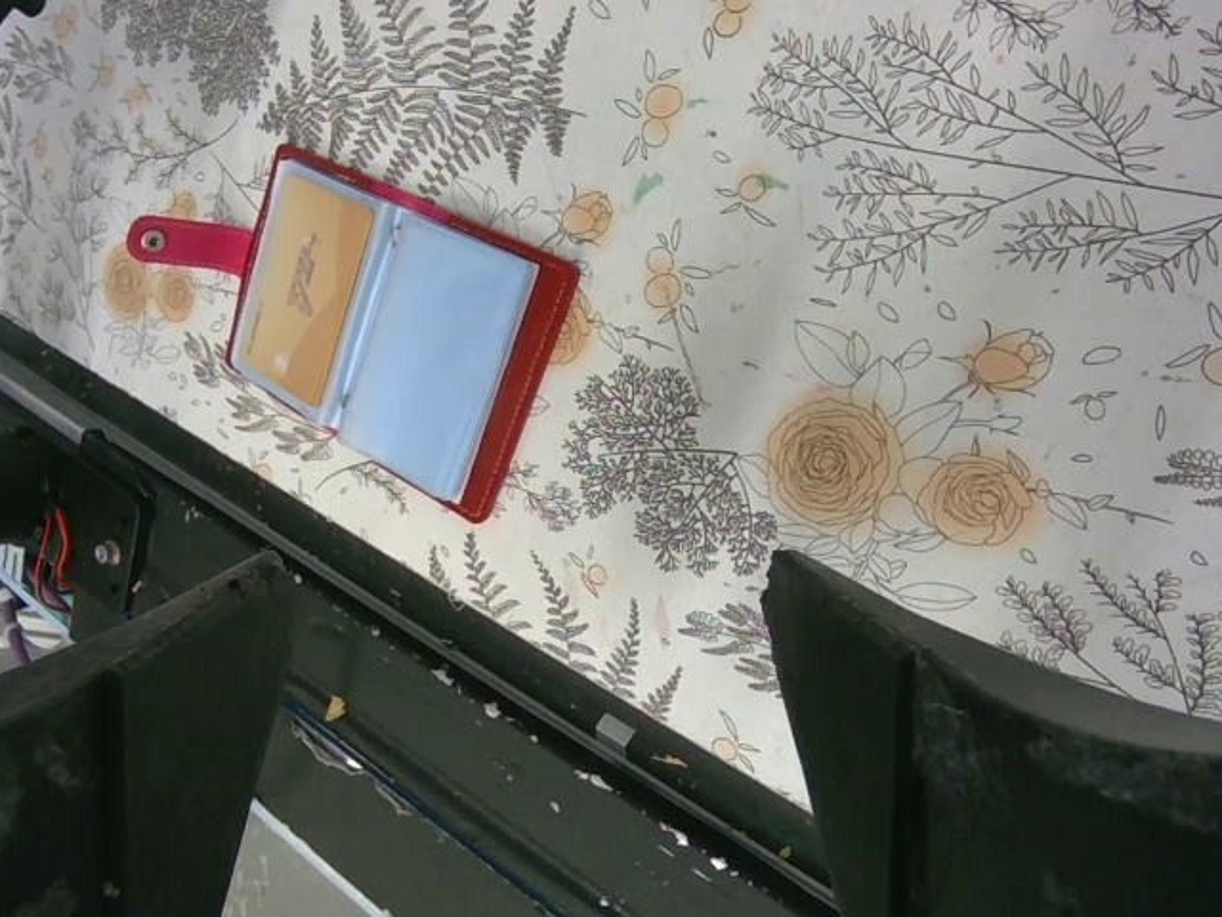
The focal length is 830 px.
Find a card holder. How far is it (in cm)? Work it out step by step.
Position in the image: (403, 306)
Opposite edges: (294, 409), (389, 187)
Apparent size = √((389 − 294)² + (409 − 187)²) = 241 px
True size ≈ 10.0 cm
Depth = focal length × true size / apparent size = 830 × 10.0 / 241 = 34.4 cm
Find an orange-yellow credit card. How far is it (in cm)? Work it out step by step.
Position in the image: (319, 224)
Opposite edges: (273, 381), (331, 189)
Apparent size = √((331 − 273)² + (381 − 189)²) = 201 px
True size ≈ 8.5 cm
Depth = focal length × true size / apparent size = 830 × 8.5 / 201 = 35.1 cm
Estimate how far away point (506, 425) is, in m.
0.30
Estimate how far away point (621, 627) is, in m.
0.29
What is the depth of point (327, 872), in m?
0.38
